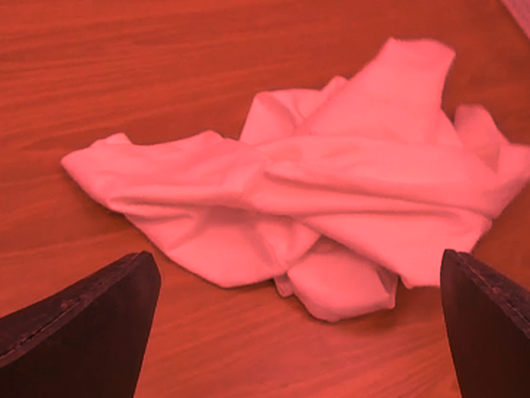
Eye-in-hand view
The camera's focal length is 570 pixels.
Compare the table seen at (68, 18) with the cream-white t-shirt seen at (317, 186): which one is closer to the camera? Pretty sure it's the cream-white t-shirt.
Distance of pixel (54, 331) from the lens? It's roughly 3.8 inches from the lens.
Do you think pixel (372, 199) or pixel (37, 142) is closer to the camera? I'd say pixel (372, 199).
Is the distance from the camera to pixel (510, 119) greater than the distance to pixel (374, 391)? Yes
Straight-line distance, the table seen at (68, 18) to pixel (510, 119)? Around 17.4 inches.
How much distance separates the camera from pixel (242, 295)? Approximately 16.9 inches.
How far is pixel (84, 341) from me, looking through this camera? About 4.2 inches from the camera.
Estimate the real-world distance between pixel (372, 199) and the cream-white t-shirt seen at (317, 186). Around 1.6 inches.
